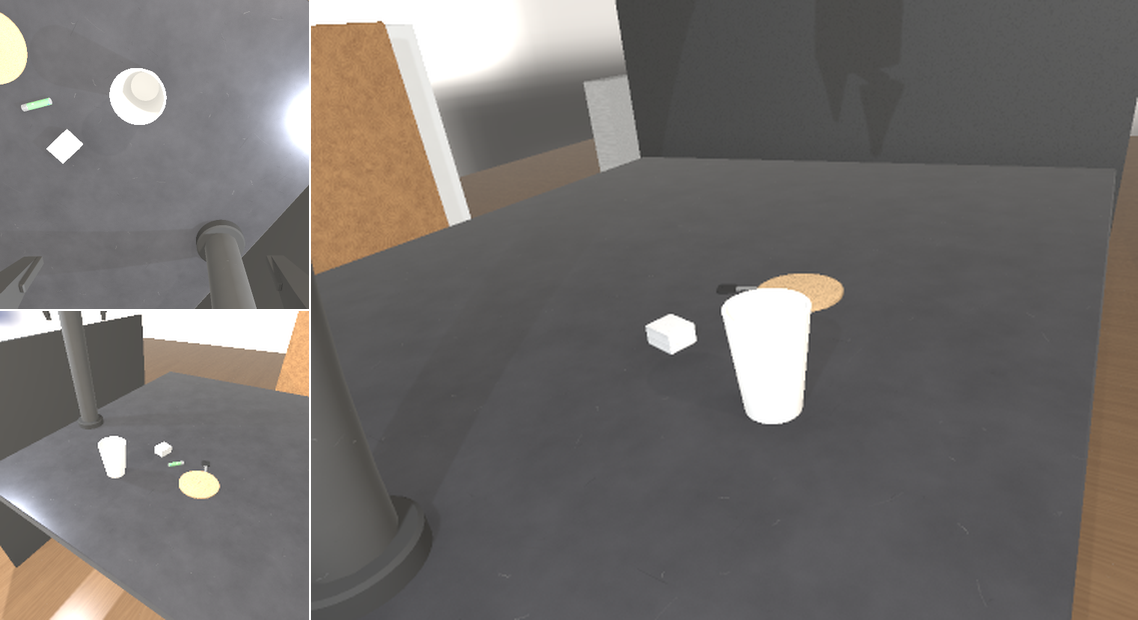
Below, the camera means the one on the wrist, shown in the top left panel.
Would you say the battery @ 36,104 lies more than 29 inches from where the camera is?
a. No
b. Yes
a. No
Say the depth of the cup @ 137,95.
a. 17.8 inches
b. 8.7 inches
a. 17.8 inches
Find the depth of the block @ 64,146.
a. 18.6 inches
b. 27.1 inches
a. 18.6 inches
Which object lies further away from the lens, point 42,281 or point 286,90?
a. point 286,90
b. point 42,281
b. point 42,281
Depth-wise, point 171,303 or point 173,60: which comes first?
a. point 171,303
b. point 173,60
b. point 173,60
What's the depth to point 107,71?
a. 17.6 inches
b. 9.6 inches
a. 17.6 inches
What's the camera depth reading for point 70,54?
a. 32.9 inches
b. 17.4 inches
b. 17.4 inches
